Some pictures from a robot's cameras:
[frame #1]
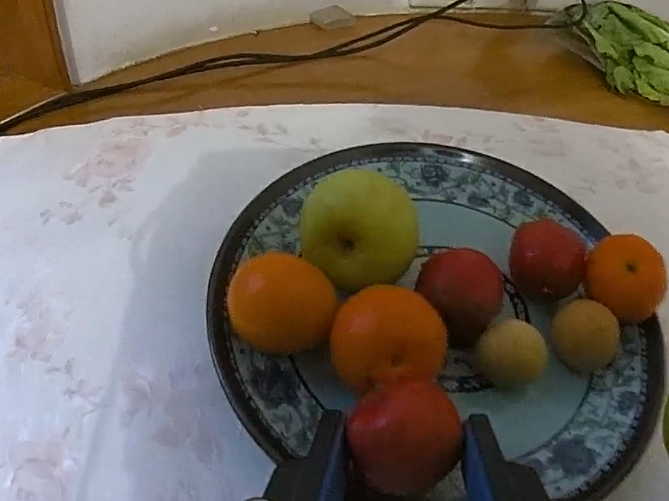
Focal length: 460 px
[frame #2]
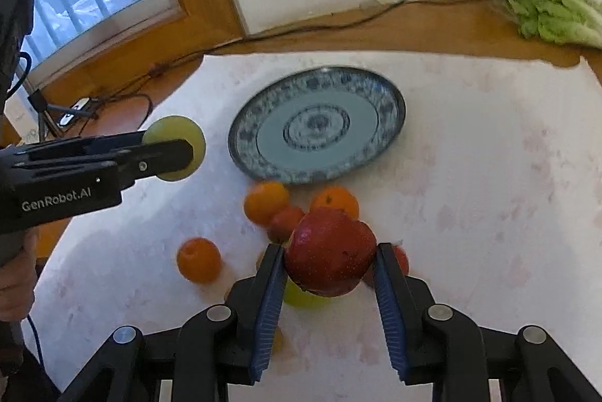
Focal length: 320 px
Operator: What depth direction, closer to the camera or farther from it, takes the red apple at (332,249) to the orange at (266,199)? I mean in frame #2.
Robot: farther
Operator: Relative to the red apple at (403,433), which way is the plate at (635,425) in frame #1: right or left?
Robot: right
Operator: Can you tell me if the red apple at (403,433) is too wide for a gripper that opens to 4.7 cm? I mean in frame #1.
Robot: nope
